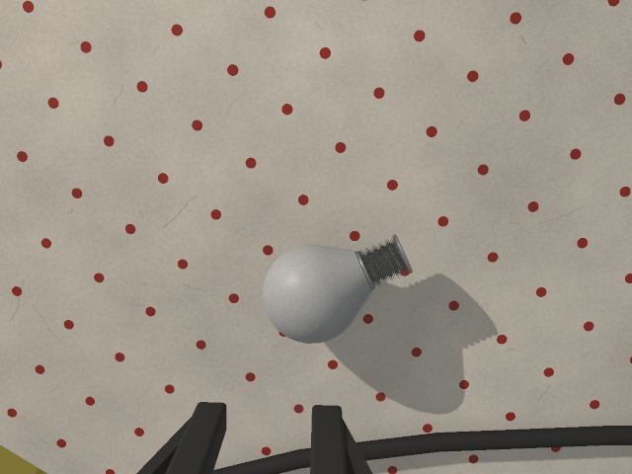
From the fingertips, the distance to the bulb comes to 3.4 centimeters.
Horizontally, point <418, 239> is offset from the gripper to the right.
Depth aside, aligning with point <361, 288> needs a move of 2.3 centimeters right and 2.5 centimeters up.
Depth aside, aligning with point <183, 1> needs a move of 2.6 centimeters left and 10.2 centimeters up.
